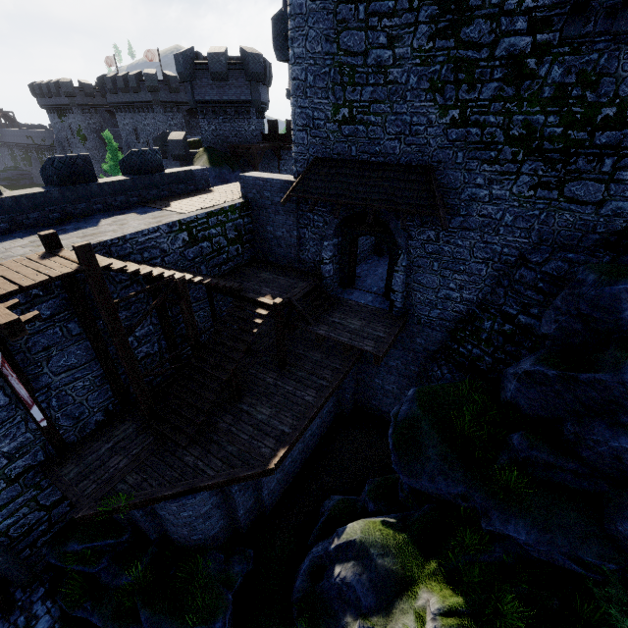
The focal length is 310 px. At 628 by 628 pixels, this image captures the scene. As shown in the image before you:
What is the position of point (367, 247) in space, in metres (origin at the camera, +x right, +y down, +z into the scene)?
(2.97, -3.68, 17.45)

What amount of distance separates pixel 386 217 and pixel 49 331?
11.1 metres

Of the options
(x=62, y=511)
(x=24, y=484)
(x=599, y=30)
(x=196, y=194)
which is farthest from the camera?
(x=196, y=194)

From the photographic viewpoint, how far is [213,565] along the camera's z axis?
10.1 meters

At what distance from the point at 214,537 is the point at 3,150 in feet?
347

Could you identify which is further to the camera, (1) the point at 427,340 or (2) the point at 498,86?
(1) the point at 427,340

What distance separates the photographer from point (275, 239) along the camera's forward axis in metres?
14.5

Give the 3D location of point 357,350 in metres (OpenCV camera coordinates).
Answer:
(2.01, 1.70, 14.47)

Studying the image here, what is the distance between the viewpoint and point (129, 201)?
43.1 feet

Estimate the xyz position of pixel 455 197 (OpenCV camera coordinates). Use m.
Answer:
(4.52, -3.70, 10.00)

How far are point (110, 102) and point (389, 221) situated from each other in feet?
167

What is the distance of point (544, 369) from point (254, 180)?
12433 millimetres

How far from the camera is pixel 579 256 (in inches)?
342

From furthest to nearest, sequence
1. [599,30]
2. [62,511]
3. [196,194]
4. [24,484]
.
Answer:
[196,194], [62,511], [24,484], [599,30]

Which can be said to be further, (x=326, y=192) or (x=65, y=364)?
(x=326, y=192)

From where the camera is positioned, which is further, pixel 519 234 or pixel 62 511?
pixel 62 511

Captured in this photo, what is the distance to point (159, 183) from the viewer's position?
14.0m

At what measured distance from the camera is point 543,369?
798cm

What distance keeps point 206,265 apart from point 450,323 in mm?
10082

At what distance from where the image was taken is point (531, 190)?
352 inches

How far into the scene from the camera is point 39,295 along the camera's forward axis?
27.8 feet

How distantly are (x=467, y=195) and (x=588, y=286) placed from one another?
4182 mm

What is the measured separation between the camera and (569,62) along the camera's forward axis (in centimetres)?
746
